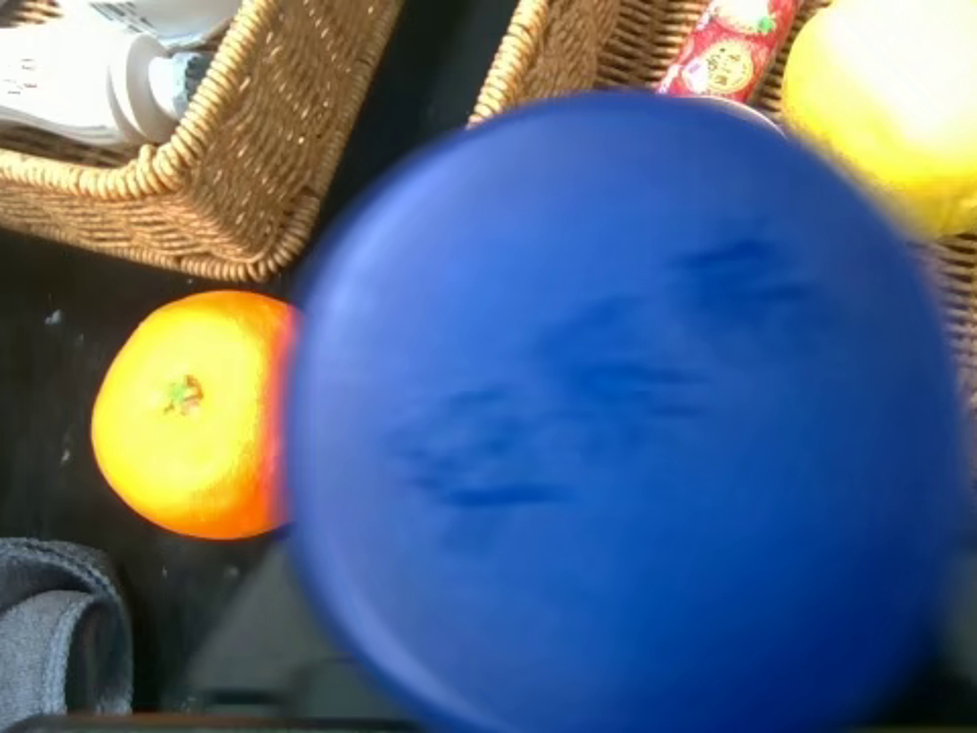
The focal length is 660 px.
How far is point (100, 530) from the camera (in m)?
0.224
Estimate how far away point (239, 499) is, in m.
0.181
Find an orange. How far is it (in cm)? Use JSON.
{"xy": [184, 414], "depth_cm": 18.1}
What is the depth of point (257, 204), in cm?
22.5
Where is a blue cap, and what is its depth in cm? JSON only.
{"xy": [627, 446], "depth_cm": 5.6}
